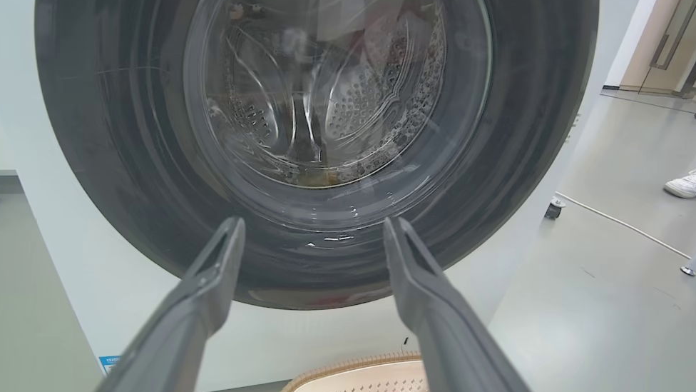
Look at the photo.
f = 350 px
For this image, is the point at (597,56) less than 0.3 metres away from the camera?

Nope.

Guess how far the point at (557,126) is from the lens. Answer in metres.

The depth is 0.409 metres.

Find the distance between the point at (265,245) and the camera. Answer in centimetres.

About 39.6 centimetres from the camera.

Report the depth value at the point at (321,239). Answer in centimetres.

Close to 42.3 centimetres.

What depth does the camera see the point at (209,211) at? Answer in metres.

0.360 metres.

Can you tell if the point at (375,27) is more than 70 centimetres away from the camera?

Nope.

